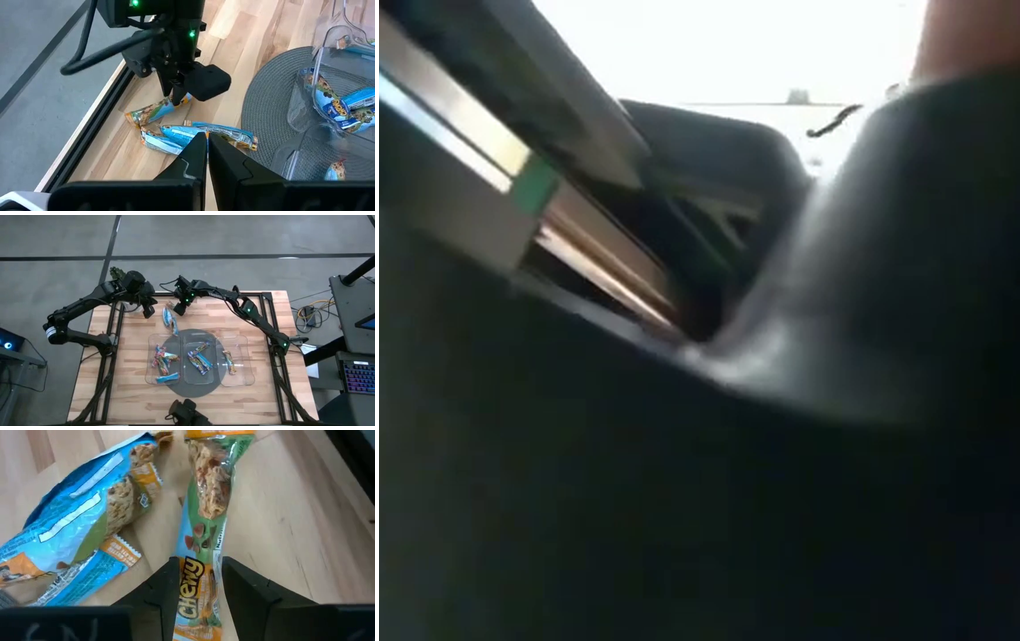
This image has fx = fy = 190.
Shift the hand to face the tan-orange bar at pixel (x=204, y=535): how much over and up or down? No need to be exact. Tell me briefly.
0 cm to the left and 2 cm up, then it's aligned.
